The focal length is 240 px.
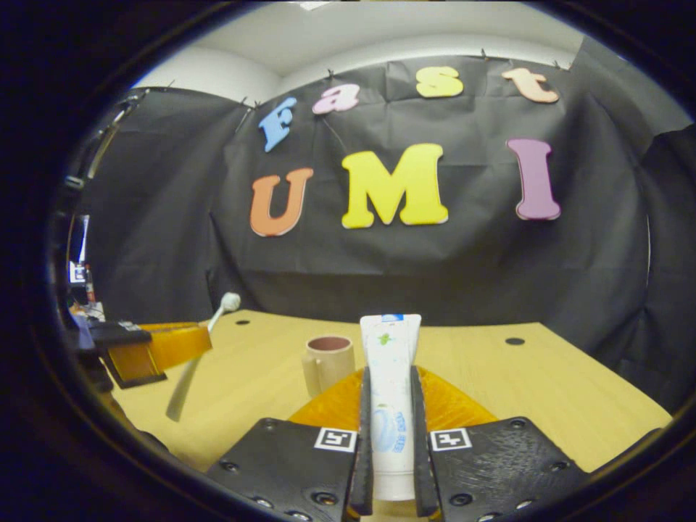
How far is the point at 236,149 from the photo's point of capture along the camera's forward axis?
1.160m

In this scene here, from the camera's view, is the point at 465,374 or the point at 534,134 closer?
the point at 465,374

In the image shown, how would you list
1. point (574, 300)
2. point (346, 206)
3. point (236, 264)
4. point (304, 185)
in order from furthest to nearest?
point (236, 264) > point (304, 185) > point (346, 206) > point (574, 300)

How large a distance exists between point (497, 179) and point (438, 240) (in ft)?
0.932

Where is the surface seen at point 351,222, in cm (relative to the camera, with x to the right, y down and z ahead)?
(1.1, -14.9, 77.6)

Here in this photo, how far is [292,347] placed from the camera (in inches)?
21.80

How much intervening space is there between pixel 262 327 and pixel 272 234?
41.9 centimetres

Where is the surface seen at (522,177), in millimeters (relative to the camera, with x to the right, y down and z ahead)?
(484, -283, 484)

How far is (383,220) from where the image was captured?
2.389 feet

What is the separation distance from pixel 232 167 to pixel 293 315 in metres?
1.025

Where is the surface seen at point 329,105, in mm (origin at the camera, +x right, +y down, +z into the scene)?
(-141, -861, 894)

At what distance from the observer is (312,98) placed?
96.1 centimetres

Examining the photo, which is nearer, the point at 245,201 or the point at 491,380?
the point at 491,380

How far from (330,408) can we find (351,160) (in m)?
0.872

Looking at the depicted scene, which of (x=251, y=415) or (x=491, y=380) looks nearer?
(x=251, y=415)

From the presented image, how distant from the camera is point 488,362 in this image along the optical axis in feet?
1.229

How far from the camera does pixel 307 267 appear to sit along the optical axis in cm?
82.0

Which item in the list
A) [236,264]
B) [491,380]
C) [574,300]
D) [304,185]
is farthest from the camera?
[236,264]

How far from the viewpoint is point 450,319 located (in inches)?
24.96

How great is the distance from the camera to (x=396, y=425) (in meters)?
0.080

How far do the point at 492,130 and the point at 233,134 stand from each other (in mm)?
1525

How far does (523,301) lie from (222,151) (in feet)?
5.828

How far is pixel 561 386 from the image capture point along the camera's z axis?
20.4 cm
